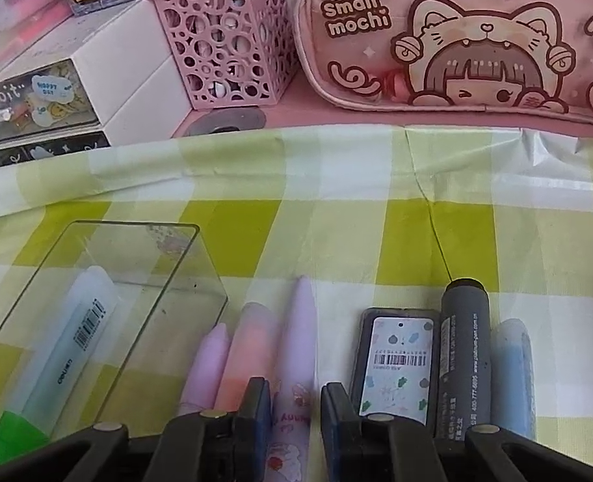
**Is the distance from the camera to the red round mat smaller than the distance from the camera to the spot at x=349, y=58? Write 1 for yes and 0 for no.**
red round mat not found

**Which one's further back, the spot at x=509, y=382 or the salmon highlighter?**
salmon highlighter

**Find a black marker and give the pixel.**
x=465, y=348

